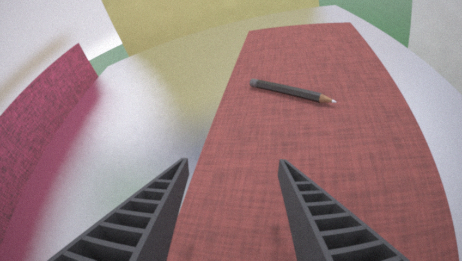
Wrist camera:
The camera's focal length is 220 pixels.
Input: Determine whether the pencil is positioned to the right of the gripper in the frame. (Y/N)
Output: Y.
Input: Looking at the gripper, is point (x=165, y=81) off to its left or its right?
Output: Left, that's it.
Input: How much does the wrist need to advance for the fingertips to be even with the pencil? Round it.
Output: The pencil: 11 cm.
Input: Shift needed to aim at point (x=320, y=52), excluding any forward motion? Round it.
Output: About 12 cm to the right and 7 cm up.
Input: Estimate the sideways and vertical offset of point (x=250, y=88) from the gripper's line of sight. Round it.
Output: Go 2 cm to the right and 2 cm up.
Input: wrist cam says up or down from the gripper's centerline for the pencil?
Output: Up, toward the pencil.
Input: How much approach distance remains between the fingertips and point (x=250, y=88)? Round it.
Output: Point (x=250, y=88): 15 cm.
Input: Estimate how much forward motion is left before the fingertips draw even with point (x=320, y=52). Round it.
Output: Roughly 20 cm ahead of the tips.
